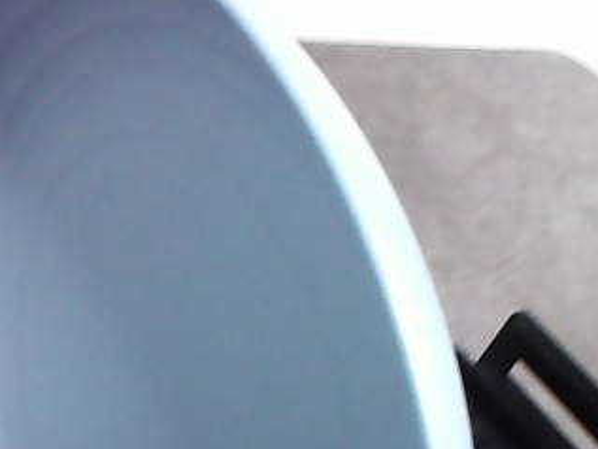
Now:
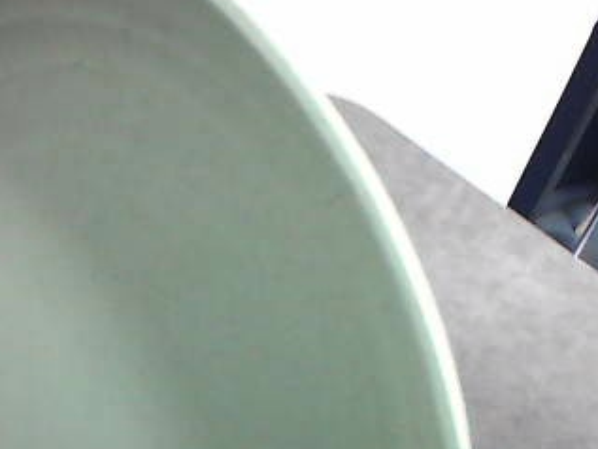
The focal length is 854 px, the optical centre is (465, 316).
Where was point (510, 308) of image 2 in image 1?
out of view
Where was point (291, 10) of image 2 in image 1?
out of view
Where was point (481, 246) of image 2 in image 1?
out of view
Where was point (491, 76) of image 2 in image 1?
out of view
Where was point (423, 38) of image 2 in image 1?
out of view
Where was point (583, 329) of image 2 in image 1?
out of view
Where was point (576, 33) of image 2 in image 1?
out of view
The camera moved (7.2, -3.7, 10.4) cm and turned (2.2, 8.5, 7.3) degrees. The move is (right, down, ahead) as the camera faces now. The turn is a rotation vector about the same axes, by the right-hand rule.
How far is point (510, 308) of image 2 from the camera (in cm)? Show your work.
Same point in image 1: out of view, so can't triangulate
Depth ~ 75.3 cm
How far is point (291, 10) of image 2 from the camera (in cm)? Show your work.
Same point in image 1: out of view, so can't triangulate
Depth ~ 86.2 cm
